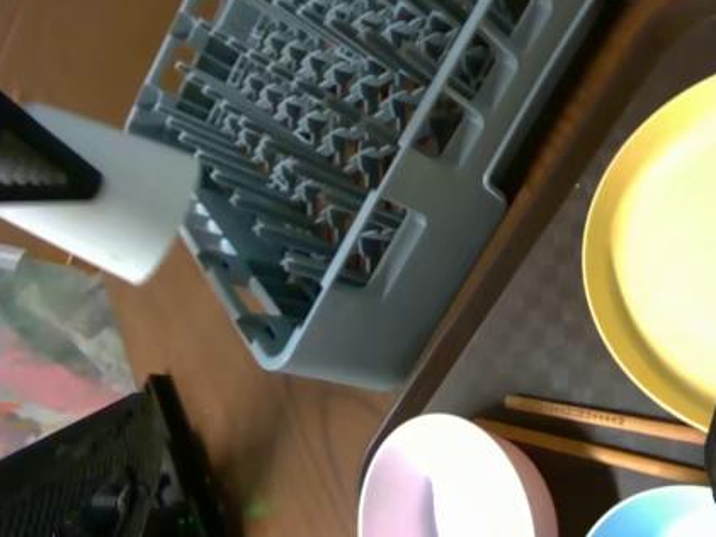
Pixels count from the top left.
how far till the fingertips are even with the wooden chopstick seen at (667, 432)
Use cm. 13.6 centimetres
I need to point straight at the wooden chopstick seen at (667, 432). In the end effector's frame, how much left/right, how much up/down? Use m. 0.118 metres right, 0.127 metres down
